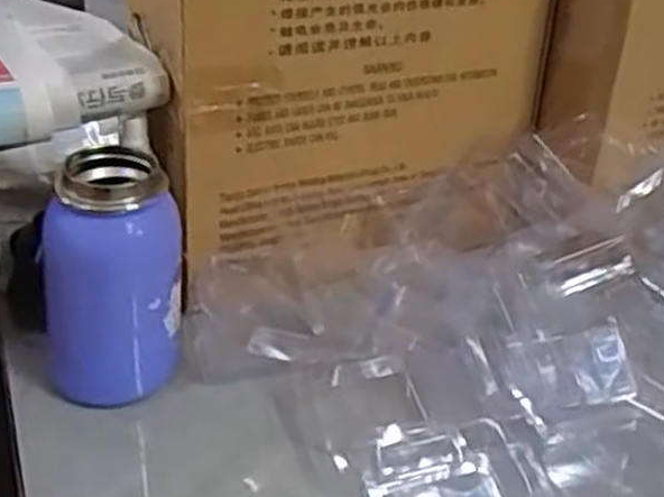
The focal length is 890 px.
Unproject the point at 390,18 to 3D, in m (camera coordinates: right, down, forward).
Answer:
(0.039, -0.155, 0.581)

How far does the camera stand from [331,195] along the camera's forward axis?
640 mm

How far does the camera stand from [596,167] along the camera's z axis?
639 mm

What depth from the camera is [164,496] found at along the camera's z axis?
50.8cm

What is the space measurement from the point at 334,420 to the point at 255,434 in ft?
0.15

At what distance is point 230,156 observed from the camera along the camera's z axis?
58.7 centimetres

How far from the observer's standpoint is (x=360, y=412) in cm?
55.0

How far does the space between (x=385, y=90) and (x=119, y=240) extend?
0.21 metres

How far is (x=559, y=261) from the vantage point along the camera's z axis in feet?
1.95

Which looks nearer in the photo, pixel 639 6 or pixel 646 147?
pixel 639 6

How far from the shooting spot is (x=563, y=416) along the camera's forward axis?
539 mm

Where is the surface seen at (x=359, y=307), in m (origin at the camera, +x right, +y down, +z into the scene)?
(0.019, 0.037, 0.582)

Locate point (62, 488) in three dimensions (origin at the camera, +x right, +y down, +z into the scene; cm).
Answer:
(-14.2, 12.5, 51.2)

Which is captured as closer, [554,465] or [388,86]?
[554,465]

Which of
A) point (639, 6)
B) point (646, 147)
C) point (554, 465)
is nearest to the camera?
point (554, 465)

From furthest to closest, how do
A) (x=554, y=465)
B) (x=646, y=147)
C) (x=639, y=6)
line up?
1. (x=646, y=147)
2. (x=639, y=6)
3. (x=554, y=465)

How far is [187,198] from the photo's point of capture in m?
0.60

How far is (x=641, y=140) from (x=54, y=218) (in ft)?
1.35

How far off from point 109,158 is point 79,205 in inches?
1.76

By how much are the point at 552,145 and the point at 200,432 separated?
0.31 metres

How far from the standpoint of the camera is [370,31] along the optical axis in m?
0.58

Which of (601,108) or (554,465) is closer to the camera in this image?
(554,465)

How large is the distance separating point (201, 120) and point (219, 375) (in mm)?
160
